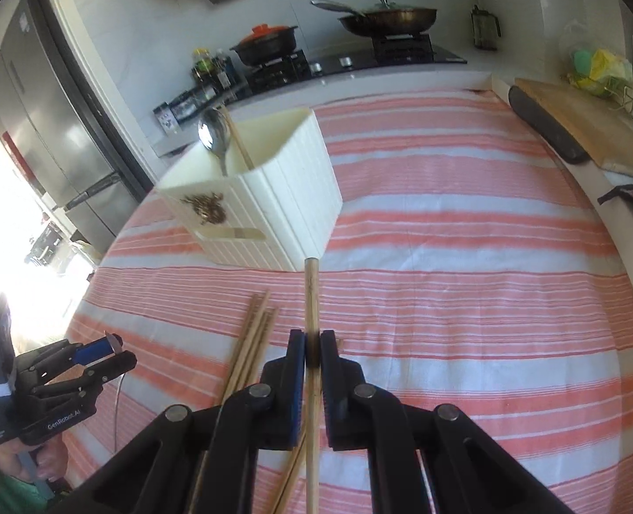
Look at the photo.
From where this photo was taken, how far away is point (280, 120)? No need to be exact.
273 mm.
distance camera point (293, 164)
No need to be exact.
215 mm.
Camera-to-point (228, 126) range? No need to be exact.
297 mm.
